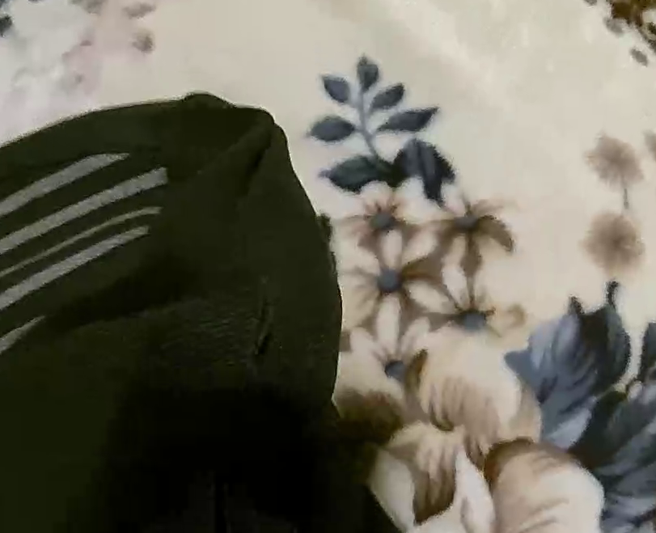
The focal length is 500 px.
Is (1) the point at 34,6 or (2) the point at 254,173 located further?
(1) the point at 34,6

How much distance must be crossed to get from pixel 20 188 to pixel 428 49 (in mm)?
210

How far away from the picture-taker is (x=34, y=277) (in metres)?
0.20

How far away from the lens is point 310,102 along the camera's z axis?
21.8 centimetres

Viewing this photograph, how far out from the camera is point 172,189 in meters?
0.21

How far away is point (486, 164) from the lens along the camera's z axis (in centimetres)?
20.1

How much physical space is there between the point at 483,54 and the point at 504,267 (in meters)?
0.10

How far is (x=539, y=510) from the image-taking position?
165mm

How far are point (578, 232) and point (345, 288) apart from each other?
101 mm

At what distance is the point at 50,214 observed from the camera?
0.21m

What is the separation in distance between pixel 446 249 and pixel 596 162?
8.4 centimetres

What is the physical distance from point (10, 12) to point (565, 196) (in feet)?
1.17

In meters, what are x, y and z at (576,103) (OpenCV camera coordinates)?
(0.117, -0.077, 0.203)

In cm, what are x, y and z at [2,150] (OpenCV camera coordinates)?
(-16.5, -6.8, 21.8)

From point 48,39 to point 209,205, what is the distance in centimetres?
18.9

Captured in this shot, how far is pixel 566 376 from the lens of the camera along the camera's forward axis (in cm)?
17.7

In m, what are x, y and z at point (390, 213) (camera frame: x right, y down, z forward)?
(0.025, -0.021, 0.201)

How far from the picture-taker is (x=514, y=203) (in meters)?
0.20

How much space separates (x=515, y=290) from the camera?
0.19m
